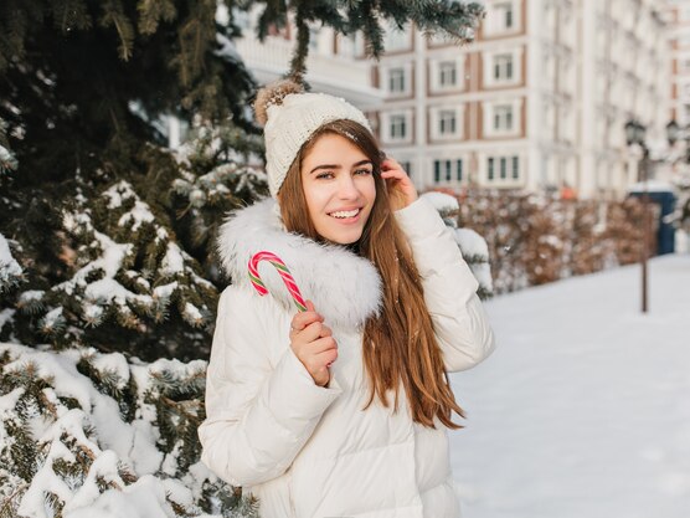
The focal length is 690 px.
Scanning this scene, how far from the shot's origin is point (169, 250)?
2235mm

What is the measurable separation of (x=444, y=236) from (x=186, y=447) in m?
1.01

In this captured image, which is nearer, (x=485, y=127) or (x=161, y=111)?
(x=161, y=111)

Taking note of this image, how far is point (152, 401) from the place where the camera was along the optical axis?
6.73 feet

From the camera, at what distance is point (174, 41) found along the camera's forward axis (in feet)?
8.89

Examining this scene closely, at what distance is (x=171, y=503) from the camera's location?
1.69 m

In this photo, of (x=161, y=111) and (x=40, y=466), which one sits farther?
(x=161, y=111)

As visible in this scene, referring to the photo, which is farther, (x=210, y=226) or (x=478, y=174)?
(x=478, y=174)

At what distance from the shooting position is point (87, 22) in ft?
7.34

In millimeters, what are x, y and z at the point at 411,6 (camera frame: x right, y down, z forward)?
(218, -828, 2279)

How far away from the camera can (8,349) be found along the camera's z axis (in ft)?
6.40

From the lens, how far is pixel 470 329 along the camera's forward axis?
1731 millimetres

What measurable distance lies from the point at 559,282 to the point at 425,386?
1371cm

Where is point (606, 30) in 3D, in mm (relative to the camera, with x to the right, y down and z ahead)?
(15931, -13924, 42283)

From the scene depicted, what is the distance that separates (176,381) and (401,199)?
2.90 feet

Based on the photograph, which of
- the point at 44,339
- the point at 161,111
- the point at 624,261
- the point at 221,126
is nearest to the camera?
the point at 44,339

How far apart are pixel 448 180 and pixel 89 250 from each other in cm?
3729

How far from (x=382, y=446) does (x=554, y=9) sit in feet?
128

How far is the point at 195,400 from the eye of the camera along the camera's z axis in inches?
82.0

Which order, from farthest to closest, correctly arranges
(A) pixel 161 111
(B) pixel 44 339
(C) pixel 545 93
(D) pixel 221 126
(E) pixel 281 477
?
(C) pixel 545 93, (A) pixel 161 111, (D) pixel 221 126, (B) pixel 44 339, (E) pixel 281 477

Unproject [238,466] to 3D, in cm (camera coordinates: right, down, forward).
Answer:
(-23, 44, 147)

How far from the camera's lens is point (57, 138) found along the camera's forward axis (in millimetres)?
2559

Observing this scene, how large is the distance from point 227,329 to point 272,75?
1262 centimetres
